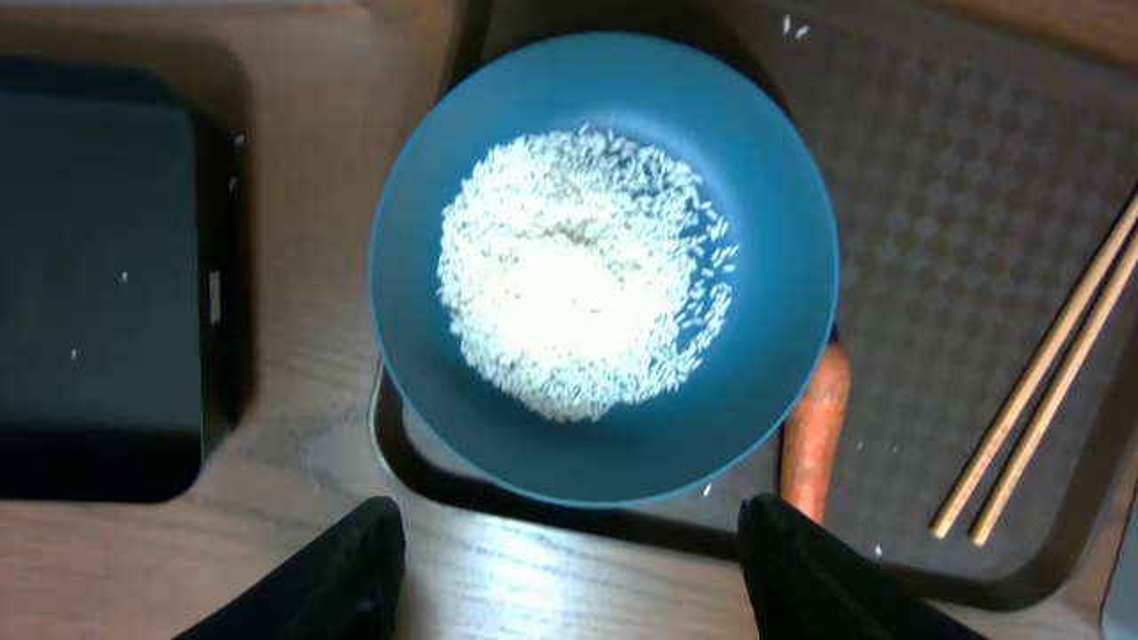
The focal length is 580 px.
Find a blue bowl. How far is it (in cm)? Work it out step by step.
Location: (765, 160)
Endpoints: (437, 435), (772, 101)
Apparent size = sqrt((772 - 437)**2 + (435 - 101)**2) = 473 px
Actual size ~ 20.7 cm
Depth = focal length * actual size / apparent size = 580 * 20.7 / 473 = 25.4 cm
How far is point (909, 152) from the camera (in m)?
0.30
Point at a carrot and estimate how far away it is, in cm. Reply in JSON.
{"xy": [817, 436], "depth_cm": 29.0}
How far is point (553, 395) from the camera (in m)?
0.30
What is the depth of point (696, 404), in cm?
29.5
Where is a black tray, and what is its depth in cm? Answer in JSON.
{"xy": [961, 232], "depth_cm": 30.7}
